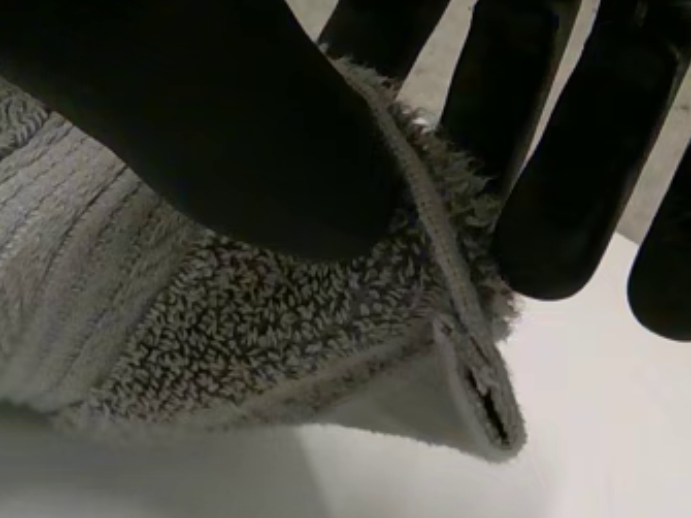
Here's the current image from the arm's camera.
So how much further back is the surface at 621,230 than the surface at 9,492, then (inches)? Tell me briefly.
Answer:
Around 18.0 in deeper.
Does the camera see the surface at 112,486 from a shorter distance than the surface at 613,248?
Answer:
yes
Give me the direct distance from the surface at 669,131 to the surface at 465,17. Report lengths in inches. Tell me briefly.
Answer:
Straight line: 7.2 in.
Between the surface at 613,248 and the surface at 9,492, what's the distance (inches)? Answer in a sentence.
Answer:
I'd say 19.5 in.
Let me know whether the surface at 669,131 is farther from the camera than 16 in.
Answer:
yes
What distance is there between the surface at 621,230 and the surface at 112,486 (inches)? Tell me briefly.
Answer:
Around 20.9 in, point to point.
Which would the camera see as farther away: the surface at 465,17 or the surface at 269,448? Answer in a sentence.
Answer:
The surface at 465,17 is the farther one.
